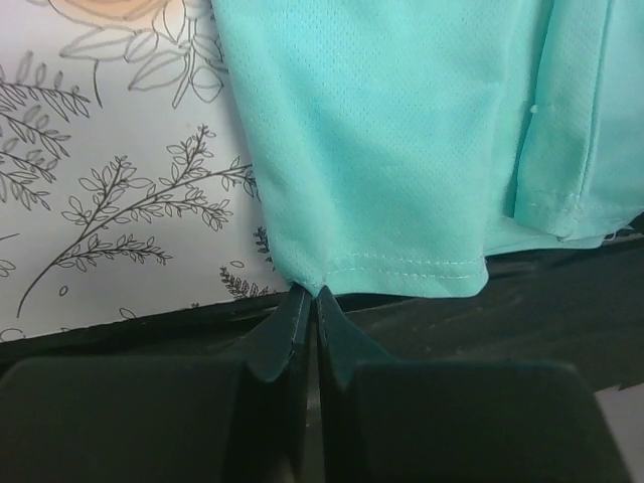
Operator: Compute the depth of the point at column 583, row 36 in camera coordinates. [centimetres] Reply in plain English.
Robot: Maybe 13.4 centimeters.
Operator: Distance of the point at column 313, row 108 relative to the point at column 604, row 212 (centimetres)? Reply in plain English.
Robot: I'd say 14.1 centimeters.
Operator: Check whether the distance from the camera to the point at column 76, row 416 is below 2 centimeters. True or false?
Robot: False
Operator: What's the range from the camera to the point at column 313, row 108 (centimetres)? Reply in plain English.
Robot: I'd say 12.3 centimeters.
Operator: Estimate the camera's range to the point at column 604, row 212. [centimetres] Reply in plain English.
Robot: 17.2 centimeters.
